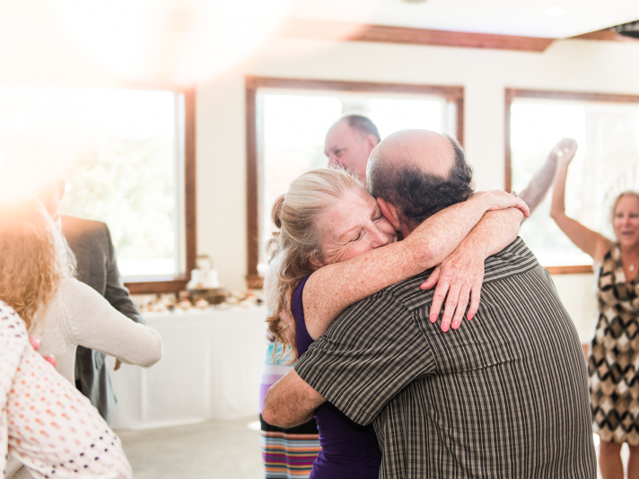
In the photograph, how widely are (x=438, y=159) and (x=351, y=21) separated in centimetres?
439

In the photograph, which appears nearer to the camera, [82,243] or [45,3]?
[82,243]

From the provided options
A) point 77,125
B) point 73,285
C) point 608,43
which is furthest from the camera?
point 608,43

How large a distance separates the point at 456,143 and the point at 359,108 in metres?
4.61

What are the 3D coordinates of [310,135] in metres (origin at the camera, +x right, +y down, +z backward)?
(-0.09, -1.01, -5.53)

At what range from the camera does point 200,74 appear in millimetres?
4955

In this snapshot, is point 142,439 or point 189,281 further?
point 189,281

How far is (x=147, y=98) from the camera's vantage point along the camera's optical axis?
16.4 feet

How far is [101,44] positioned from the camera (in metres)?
4.68

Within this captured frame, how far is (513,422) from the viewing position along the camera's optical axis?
3.15 feet

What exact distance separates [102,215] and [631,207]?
4.02 m

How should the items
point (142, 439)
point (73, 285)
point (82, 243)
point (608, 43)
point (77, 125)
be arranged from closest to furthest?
point (73, 285), point (82, 243), point (142, 439), point (77, 125), point (608, 43)

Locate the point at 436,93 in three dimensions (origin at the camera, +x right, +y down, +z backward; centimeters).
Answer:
(115, -144, -560)

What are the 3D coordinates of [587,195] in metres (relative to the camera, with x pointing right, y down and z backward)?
(3.02, -0.49, -6.42)

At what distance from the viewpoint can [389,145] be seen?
1093 millimetres

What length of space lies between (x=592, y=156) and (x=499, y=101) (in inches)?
59.5

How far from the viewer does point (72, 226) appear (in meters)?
2.28

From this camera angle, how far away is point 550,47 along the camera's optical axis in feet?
19.3

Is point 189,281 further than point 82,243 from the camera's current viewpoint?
Yes

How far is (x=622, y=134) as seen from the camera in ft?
21.1

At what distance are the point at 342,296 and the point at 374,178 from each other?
0.26m

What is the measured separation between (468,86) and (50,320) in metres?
5.06

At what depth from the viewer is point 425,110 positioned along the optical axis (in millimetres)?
5725
